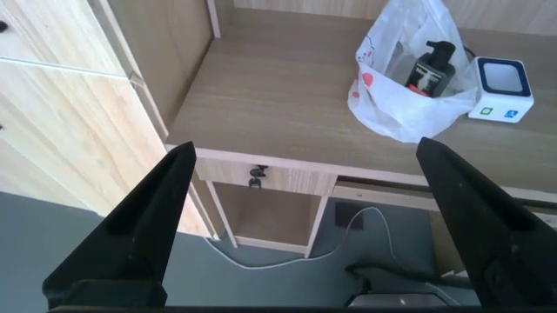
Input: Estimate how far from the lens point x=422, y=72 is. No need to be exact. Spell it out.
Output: five hundred eleven millimetres
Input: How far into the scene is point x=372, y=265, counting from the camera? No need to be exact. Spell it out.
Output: one thousand ninety-two millimetres
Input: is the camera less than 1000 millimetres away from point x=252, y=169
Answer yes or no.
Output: yes
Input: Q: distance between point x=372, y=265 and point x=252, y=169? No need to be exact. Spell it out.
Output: seven hundred eighty-two millimetres
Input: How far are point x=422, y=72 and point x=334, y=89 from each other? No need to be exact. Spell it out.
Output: one hundred sixty-five millimetres
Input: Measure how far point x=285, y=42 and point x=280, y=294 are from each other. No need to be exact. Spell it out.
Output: eight hundred thirty-five millimetres
